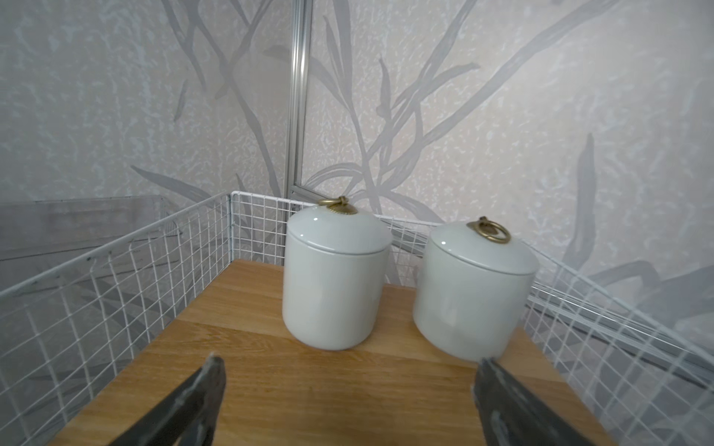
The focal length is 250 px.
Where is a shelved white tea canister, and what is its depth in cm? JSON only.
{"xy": [338, 242], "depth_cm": 16.1}
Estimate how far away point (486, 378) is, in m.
0.087
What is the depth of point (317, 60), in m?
0.579
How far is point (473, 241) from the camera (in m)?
0.170
